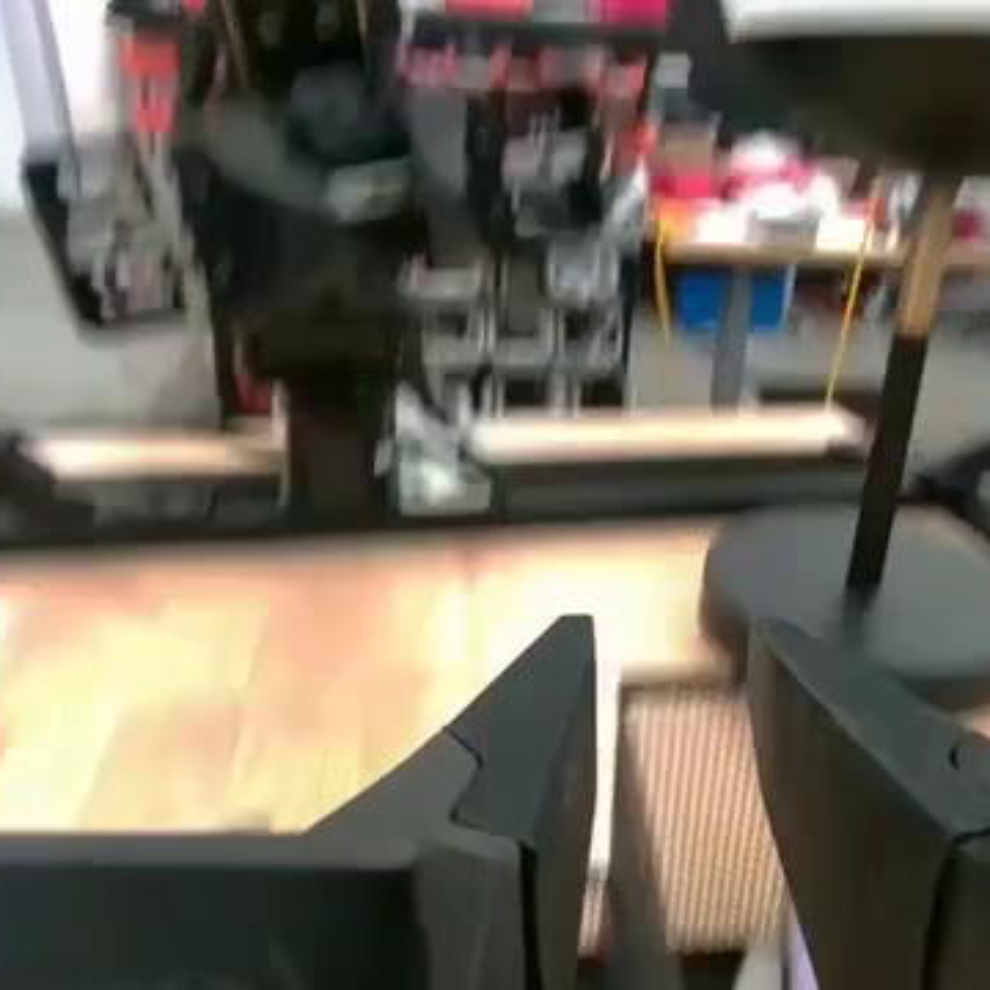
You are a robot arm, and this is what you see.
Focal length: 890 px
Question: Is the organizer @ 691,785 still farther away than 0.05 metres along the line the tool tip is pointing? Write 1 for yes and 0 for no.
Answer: 1

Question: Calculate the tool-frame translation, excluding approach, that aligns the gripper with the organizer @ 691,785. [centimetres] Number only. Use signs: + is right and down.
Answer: (1.7, 9.0)

